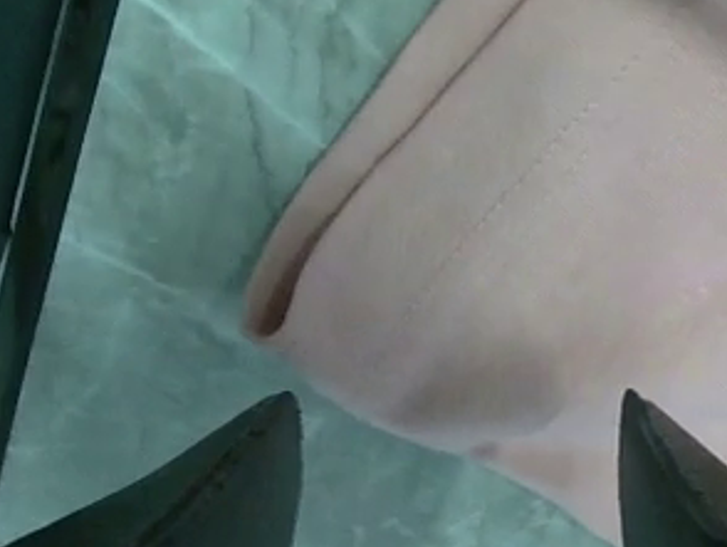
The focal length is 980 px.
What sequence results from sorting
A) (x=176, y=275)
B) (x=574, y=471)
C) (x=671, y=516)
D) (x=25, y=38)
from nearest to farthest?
(x=671, y=516) → (x=25, y=38) → (x=176, y=275) → (x=574, y=471)

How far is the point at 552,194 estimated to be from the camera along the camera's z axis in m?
0.161

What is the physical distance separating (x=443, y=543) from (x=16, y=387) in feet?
0.287

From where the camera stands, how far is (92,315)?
0.167 m

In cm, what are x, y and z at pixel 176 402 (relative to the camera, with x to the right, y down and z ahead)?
(-3.2, 2.3, 17.7)

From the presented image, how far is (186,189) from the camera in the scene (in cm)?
15.7

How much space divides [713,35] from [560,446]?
0.083 m

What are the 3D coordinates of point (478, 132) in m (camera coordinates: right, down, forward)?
(0.019, -0.022, 0.155)

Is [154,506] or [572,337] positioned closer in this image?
[154,506]

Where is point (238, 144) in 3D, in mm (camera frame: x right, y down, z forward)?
(-19, -20, 154)

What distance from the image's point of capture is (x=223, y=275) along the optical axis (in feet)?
0.541

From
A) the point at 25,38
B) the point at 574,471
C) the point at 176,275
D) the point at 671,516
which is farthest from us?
the point at 574,471

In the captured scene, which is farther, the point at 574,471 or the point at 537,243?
the point at 574,471

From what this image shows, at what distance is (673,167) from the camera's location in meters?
0.161

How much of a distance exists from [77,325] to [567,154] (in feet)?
0.280

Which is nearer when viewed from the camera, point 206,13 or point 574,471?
point 206,13

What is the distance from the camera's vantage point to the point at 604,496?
0.643 ft

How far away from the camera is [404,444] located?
186mm

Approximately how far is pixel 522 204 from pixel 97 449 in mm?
87

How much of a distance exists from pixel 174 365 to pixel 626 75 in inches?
3.56

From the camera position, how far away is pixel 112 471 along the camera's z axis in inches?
7.18

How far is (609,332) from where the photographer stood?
177 mm

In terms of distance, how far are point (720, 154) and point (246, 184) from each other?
7.9 centimetres
